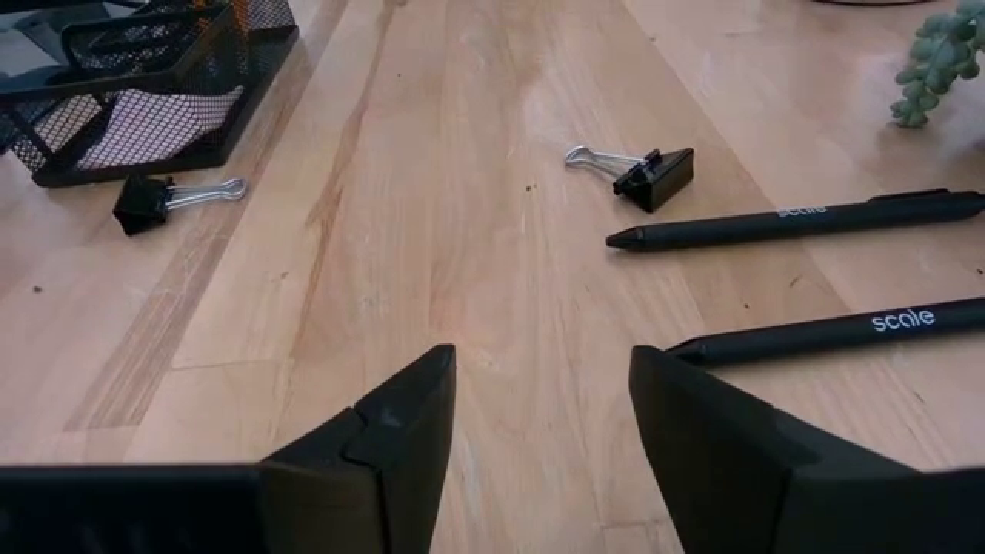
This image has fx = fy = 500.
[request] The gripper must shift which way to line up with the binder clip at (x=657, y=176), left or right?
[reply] right
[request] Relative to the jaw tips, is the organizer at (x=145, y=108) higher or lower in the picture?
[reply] higher
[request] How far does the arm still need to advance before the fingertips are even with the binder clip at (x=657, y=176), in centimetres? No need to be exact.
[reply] approximately 11 centimetres
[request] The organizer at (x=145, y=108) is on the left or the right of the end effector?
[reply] left
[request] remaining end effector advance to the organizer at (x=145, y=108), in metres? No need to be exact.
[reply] approximately 0.21 metres
